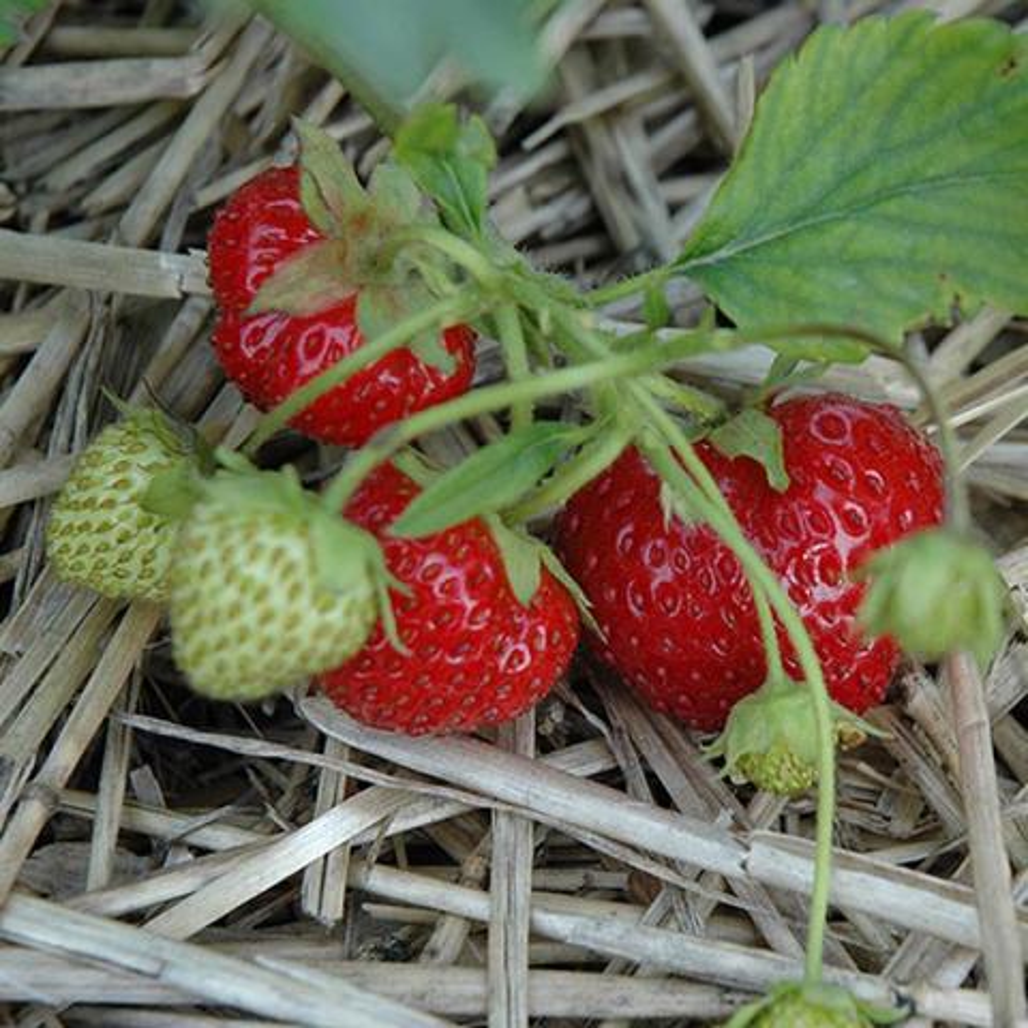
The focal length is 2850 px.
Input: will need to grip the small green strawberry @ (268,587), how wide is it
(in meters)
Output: 0.021 m.
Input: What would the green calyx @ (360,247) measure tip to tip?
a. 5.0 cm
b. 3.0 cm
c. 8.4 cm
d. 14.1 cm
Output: b
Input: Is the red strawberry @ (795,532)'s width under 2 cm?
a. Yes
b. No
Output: b
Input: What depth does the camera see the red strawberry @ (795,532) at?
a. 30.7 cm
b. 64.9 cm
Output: a
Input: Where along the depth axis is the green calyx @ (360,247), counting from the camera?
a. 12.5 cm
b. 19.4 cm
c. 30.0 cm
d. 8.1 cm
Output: c
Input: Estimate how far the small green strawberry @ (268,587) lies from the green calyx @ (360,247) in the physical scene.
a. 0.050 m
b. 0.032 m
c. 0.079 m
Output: a
